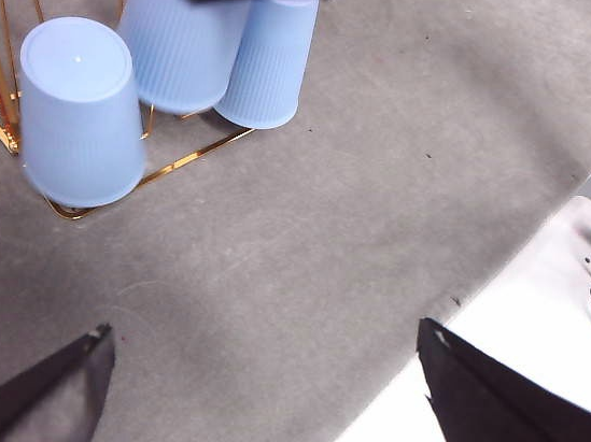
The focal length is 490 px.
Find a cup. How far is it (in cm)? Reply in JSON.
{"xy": [81, 118], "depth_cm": 26.6}
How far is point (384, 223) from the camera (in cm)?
45.3
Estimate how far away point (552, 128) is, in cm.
58.3
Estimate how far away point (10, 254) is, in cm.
35.3
